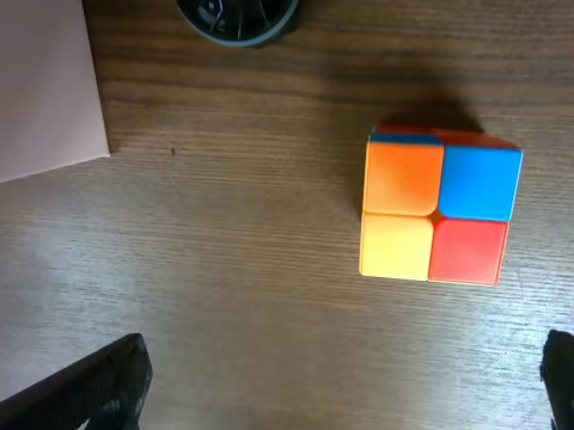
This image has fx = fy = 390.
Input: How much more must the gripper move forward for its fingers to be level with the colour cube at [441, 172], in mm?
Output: 51 mm from the fingertips.
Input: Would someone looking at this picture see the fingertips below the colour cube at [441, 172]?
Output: Yes.
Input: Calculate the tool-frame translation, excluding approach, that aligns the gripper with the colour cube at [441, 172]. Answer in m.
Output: You'd move 0.035 m to the right and 0.030 m up.
